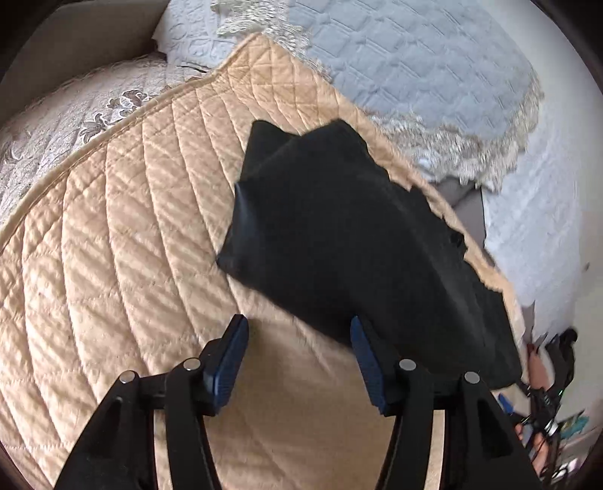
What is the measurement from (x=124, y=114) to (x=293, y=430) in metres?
0.266

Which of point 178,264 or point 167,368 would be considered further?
point 178,264

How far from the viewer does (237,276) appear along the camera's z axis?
0.404 ft

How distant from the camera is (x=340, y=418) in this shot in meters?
0.111

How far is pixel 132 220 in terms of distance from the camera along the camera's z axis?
0.100m

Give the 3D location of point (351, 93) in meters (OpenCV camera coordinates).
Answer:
(0.080, -0.247, 0.274)

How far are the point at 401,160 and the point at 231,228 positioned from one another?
0.317 m

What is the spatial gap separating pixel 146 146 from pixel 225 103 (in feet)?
0.378

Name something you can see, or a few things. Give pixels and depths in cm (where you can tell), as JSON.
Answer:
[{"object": "black garment", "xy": [338, 241]}, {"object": "floral embroidered cover", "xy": [75, 113]}, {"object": "tan quilted cover", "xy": [112, 264], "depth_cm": 8.5}]

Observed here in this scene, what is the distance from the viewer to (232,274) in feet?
0.402

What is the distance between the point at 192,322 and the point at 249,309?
32mm

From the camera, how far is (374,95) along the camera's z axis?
0.889ft

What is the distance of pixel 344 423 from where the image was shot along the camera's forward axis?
0.364 ft

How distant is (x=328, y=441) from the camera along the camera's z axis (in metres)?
0.100

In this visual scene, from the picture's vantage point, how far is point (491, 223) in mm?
405

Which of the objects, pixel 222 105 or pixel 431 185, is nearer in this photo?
pixel 222 105

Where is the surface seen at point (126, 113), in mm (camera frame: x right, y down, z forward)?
(-153, -130, 132)

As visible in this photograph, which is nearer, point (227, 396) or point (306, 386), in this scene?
point (227, 396)
